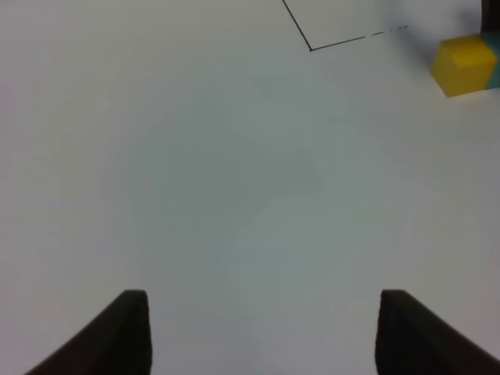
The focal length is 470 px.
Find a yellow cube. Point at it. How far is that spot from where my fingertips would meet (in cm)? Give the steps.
Where the fingertips would meet: pixel (267, 305), depth: about 12.4 cm
Yellow cube: pixel (464, 62), depth: about 45.8 cm
Forward = object depth - fingertip depth = 45.8 - 12.4 = 33.4 cm
Right of the fingertips: about 19.8 cm
Down from the fingertips: about -15.3 cm
Total distance = sqrt(forward^2 + right^2 + down^2) = sqrt(33.4^2 + 19.8^2 + (-15.3)^2) = 41.7 cm
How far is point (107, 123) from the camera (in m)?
0.476
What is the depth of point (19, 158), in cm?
45.3
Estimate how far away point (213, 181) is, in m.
0.432
